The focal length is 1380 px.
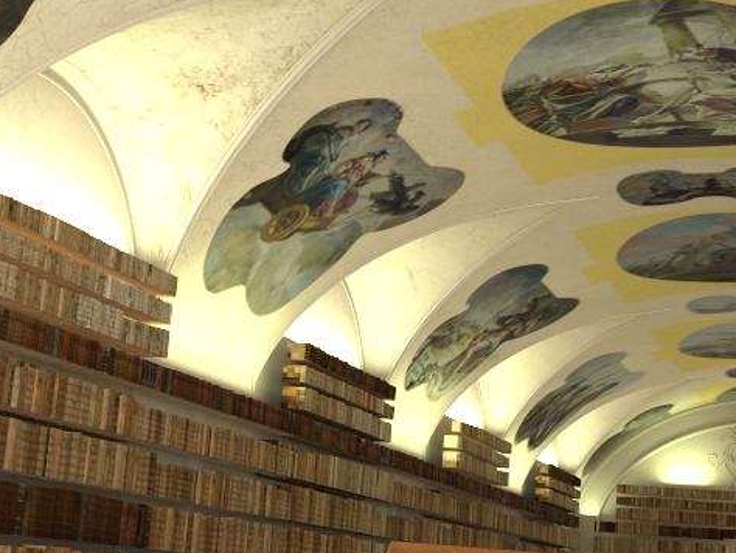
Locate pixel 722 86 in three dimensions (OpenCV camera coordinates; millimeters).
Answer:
(3948, -2121, 15848)

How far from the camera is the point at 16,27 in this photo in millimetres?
11283

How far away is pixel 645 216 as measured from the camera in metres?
21.1

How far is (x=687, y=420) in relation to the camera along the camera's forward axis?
3837cm

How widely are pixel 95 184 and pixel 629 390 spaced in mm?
21382

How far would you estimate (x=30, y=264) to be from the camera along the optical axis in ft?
41.0

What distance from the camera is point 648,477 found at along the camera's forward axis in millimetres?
38327

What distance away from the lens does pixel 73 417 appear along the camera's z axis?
43.1 ft

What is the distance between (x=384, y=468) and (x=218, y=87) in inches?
391

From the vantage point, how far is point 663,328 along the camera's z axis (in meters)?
28.7

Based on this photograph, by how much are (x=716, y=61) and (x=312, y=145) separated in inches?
175

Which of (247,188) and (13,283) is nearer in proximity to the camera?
(13,283)

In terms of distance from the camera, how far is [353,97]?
15030 mm

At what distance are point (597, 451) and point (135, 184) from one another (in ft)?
80.5

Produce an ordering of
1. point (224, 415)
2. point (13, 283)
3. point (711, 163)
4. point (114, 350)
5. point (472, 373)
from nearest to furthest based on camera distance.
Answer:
point (13, 283)
point (114, 350)
point (224, 415)
point (711, 163)
point (472, 373)

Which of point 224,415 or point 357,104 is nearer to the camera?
point 357,104

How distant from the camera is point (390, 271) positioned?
21.8m

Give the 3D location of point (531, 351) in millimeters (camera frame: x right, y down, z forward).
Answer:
(3363, 1562, 28778)

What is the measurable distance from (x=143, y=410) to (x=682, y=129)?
7619mm

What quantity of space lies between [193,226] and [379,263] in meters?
6.65

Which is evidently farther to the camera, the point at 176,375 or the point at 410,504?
the point at 410,504

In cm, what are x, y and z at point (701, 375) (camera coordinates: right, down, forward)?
(805, 241, 3417)

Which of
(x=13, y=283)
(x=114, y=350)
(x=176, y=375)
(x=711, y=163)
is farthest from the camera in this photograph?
(x=711, y=163)
